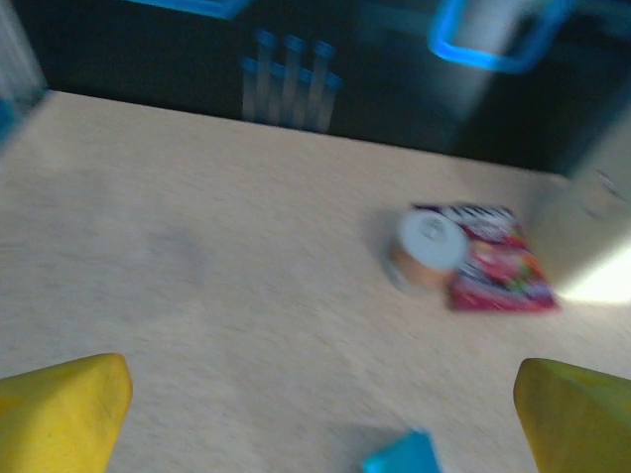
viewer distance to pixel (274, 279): 42.2 cm
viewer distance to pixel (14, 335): 34.6 cm
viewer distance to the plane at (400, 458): 31.0 cm
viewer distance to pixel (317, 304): 41.2 cm
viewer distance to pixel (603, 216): 40.2 cm
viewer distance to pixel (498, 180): 58.5 cm
